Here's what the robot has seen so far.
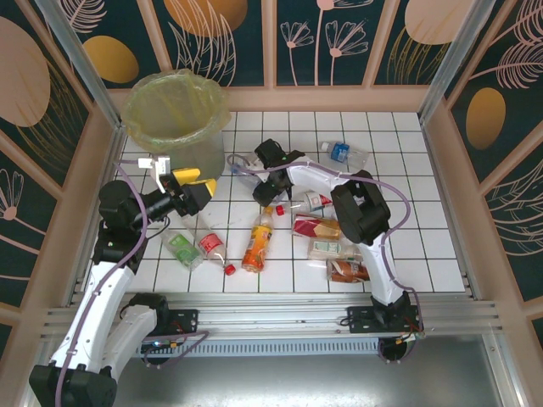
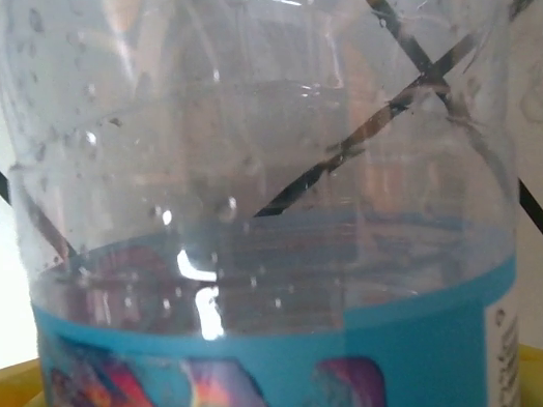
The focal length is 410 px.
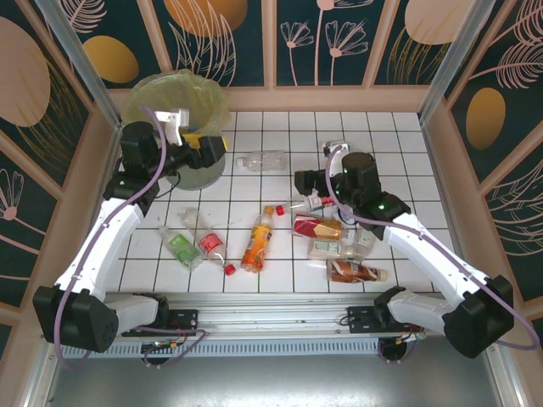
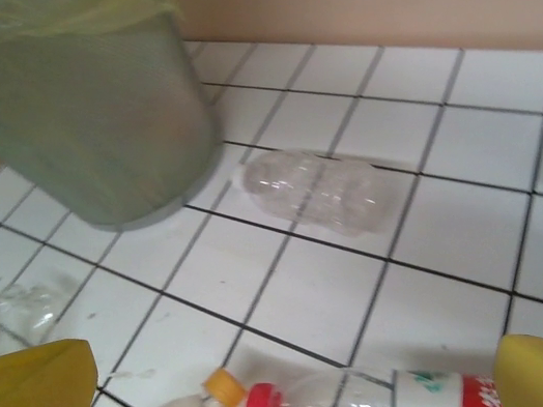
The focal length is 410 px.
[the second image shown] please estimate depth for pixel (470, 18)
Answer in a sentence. It's roughly 10.2 cm from the lens.
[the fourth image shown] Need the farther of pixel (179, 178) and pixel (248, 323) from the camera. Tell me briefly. Pixel (179, 178).
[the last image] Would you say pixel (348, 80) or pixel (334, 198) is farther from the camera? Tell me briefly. Pixel (348, 80).
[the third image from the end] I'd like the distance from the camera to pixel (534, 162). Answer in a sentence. Pixel (534, 162) sits about 10.4 cm away.
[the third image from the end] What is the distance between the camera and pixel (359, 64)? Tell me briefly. Approximately 10.5 cm.
